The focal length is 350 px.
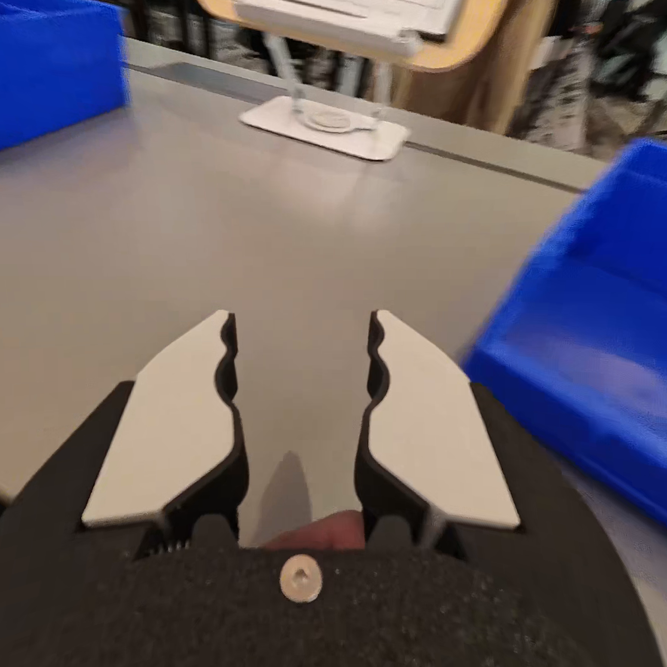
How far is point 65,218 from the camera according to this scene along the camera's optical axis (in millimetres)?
282

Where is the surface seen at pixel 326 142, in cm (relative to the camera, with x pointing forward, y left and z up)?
(48.2, 1.5, 26.4)

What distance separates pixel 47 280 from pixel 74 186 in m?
0.142

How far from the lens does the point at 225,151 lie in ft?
1.385

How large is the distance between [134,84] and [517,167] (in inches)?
24.03

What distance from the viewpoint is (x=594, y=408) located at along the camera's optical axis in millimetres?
180

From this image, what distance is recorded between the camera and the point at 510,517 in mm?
63

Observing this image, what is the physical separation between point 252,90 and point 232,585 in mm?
734

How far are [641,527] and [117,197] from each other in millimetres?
451

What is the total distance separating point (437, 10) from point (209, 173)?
28.1cm

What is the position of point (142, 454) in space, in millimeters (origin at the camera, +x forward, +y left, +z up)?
(68, 40, -25)

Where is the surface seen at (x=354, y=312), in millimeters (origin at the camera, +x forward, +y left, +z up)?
(269, -13, 17)

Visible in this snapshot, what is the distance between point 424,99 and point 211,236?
1694 millimetres

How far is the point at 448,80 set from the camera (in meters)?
1.557

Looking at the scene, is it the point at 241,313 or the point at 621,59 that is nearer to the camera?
the point at 241,313

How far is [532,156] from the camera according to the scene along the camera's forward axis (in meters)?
0.588

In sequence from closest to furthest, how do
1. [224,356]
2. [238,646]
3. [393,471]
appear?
1. [238,646]
2. [393,471]
3. [224,356]

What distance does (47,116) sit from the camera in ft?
1.193

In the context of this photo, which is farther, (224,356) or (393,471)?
(224,356)

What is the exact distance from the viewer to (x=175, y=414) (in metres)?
0.078

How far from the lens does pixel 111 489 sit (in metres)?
0.061

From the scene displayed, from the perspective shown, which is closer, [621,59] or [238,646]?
[238,646]

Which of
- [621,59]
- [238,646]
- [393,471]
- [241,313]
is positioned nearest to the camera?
[238,646]
